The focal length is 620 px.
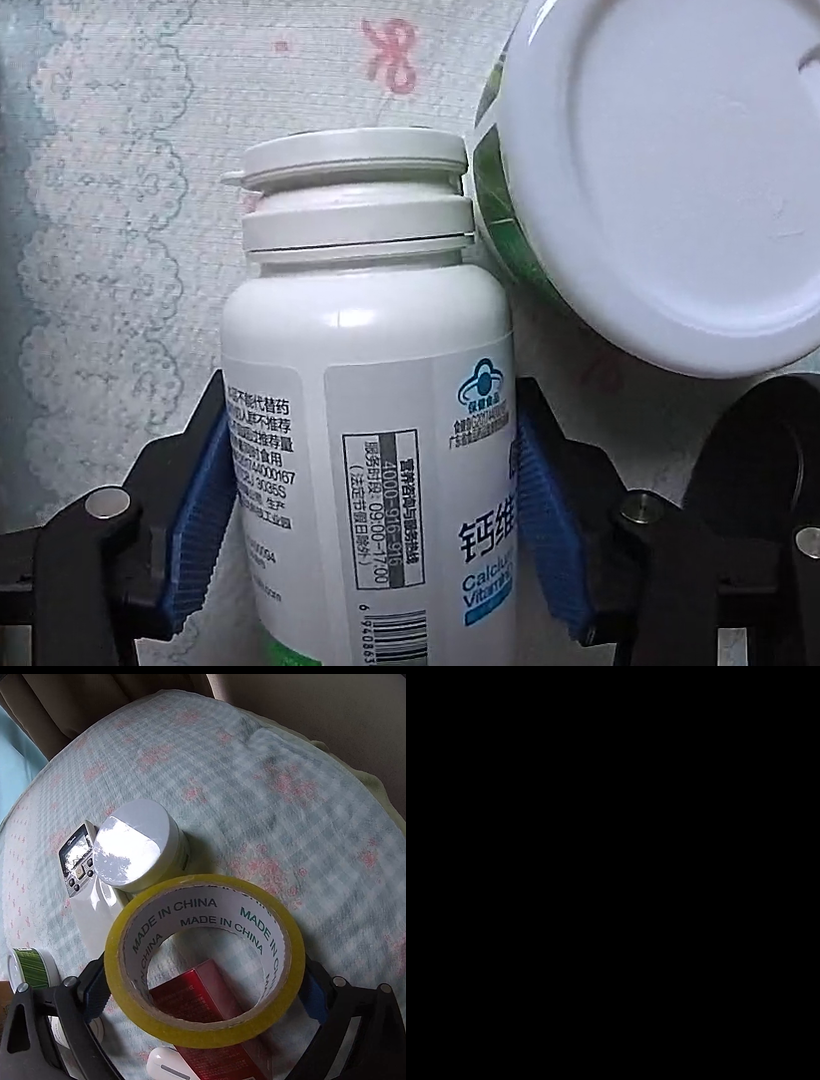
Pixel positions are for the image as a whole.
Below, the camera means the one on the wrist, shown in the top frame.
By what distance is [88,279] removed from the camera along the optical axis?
0.116m

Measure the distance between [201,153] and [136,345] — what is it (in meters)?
0.042

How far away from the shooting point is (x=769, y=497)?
10.4 centimetres

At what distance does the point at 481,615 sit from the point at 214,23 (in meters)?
0.124

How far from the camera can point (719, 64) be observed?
72mm

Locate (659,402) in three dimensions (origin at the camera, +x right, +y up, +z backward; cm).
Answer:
(5.6, -1.7, -13.0)

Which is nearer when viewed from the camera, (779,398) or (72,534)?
(72,534)

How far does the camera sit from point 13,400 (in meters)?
0.118

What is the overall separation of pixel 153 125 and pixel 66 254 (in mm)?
33

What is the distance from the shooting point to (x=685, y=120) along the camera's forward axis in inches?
2.86

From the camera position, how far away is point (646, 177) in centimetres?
7.3

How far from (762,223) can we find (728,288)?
0.035 feet

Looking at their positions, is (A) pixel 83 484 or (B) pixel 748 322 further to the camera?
(A) pixel 83 484

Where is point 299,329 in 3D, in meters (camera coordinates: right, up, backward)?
(-0.015, 0.000, -0.084)

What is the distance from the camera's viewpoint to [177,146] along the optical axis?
11.3cm

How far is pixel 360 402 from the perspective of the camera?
0.275 feet

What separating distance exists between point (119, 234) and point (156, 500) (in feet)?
0.196

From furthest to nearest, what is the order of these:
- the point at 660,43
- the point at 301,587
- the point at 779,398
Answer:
the point at 779,398 > the point at 301,587 > the point at 660,43

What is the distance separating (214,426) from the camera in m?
0.102

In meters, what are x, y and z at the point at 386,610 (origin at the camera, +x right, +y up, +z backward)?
(-0.003, -0.044, -0.090)

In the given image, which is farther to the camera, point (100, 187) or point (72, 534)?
point (100, 187)

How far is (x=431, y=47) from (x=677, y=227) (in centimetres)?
6.6

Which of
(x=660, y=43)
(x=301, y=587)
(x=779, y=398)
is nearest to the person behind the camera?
(x=660, y=43)
